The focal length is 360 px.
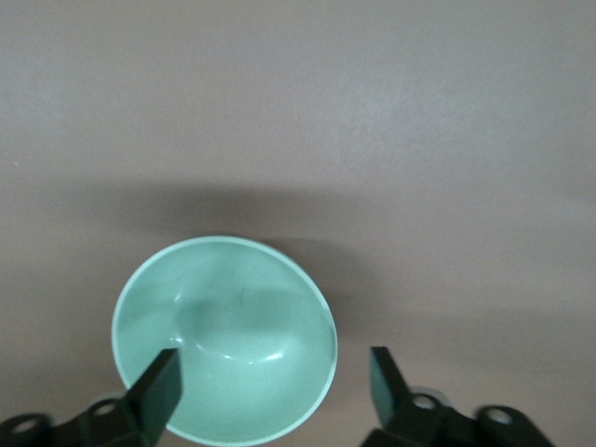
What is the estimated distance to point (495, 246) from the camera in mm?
239

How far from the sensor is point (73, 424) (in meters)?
0.106

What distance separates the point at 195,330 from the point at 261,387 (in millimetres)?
62

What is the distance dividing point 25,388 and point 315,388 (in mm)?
235

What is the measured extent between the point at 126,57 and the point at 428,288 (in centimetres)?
25.1

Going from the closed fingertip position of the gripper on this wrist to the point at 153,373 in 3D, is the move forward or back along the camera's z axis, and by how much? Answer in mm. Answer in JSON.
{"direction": "back", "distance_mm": 35}

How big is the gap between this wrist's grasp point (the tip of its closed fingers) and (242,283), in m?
0.091

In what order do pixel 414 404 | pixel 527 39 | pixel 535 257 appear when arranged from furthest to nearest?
pixel 535 257 > pixel 527 39 > pixel 414 404

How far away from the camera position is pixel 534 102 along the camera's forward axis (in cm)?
22.0

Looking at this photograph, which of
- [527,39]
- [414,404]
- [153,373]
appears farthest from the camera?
[527,39]

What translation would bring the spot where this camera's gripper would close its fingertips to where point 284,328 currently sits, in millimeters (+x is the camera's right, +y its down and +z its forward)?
(0, 12, 88)

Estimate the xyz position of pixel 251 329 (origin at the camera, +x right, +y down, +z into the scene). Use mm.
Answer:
(-34, 74, 255)

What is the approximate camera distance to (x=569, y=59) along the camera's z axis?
214 mm

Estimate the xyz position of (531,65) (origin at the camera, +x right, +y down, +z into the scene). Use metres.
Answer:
(0.140, -0.097, 0.216)

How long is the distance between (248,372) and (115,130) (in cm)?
19.0

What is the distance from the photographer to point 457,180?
23.2 centimetres

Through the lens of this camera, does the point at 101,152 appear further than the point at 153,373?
Yes

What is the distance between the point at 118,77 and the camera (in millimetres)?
232

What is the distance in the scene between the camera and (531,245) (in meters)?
0.237

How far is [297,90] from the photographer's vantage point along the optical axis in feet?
0.746

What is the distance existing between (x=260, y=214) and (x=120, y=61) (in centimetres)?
13.3

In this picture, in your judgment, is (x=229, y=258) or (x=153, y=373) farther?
(x=229, y=258)

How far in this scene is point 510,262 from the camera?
9.46 inches

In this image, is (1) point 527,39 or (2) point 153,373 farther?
(1) point 527,39

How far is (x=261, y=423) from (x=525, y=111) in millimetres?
261

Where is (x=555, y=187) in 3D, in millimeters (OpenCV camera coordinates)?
(164, -24, 229)

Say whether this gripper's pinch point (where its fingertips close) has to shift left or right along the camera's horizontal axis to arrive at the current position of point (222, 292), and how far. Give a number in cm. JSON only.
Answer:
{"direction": "left", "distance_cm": 4.4}
